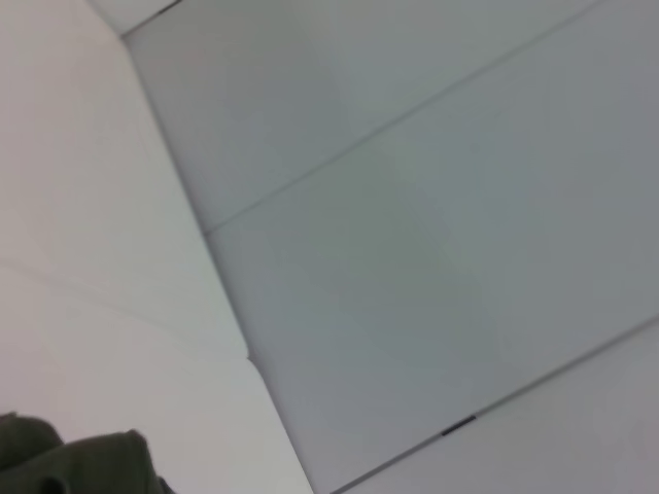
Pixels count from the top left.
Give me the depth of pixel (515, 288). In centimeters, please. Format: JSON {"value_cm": 70.7}
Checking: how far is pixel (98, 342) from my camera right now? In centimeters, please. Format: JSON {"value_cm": 44.5}
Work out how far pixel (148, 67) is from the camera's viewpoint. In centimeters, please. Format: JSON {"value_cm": 94.9}
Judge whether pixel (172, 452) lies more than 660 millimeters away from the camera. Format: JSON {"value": false}
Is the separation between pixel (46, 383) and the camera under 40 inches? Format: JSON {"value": true}
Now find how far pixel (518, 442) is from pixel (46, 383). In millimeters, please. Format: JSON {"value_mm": 485}
